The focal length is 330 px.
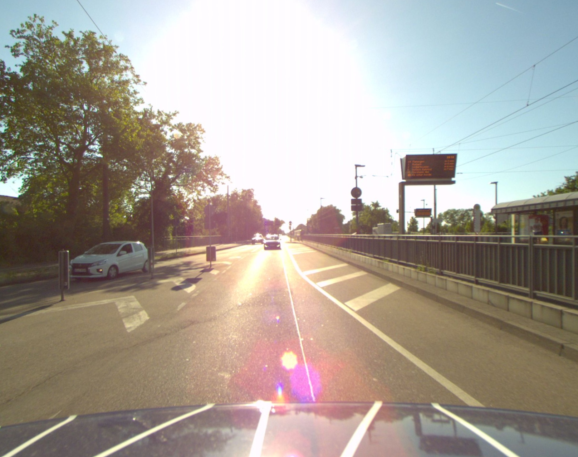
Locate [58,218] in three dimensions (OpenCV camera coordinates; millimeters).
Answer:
(-15161, -668, 20474)

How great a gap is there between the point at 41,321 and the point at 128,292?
3217 mm

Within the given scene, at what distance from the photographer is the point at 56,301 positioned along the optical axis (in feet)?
28.1

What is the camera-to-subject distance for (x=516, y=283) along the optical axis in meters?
5.45

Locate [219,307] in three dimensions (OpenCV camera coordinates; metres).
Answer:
(-1.63, 1.85, 7.44)

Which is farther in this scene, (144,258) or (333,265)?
(333,265)

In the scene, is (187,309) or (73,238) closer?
(187,309)

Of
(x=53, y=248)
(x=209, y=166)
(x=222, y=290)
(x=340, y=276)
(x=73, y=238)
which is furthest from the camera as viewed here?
(x=209, y=166)

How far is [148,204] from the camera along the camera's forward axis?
32.7 m

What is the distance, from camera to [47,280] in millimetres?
12754

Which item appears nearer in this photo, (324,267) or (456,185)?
(456,185)

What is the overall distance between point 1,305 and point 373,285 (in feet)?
34.5

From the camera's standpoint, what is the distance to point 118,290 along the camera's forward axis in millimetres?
10326

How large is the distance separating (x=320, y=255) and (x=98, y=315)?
17676 mm

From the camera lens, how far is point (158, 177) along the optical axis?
33.4 m

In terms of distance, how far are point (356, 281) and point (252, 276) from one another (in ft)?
13.7

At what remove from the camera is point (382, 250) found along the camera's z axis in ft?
40.7

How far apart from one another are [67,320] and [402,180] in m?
10.2

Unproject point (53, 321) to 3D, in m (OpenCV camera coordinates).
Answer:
(-4.97, 1.95, 6.48)

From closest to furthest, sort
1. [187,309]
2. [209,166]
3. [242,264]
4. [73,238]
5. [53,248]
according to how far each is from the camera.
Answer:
[187,309], [242,264], [53,248], [73,238], [209,166]

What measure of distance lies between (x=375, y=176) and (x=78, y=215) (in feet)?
70.3

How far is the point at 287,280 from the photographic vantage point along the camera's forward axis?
39.0 ft

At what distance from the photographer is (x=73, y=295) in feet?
31.4
